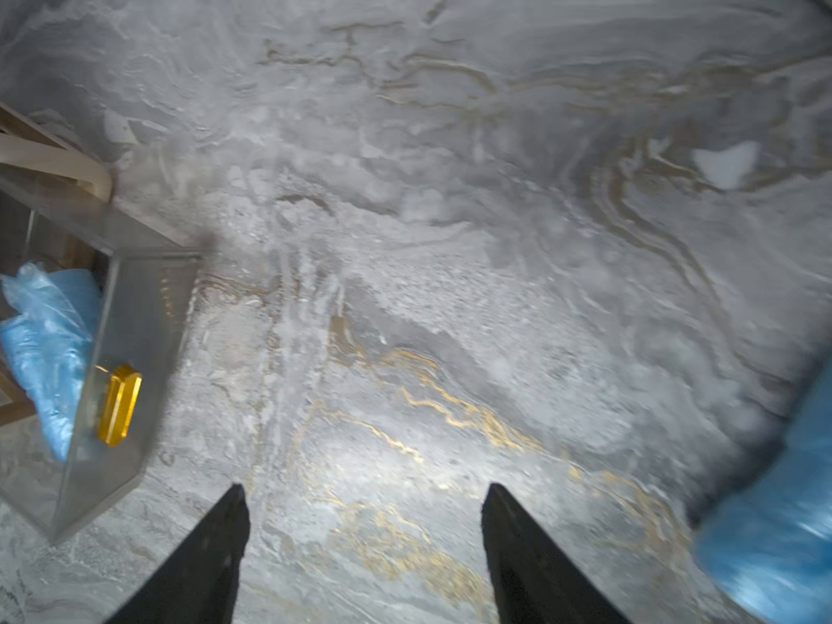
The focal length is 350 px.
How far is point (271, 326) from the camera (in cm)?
22.9
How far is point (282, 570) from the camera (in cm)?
24.8
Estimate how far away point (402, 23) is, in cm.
18.7
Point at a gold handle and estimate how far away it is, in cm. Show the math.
Position in the image: (124, 384)
Opposite edges: (108, 445), (129, 366)
Apparent span = √((129 − 108)² + (445 − 366)²) = 82 px
True span ≈ 4.9 cm
Distance = focal length × true span / apparent span = 350 × 4.9 / 82 = 20.9 cm
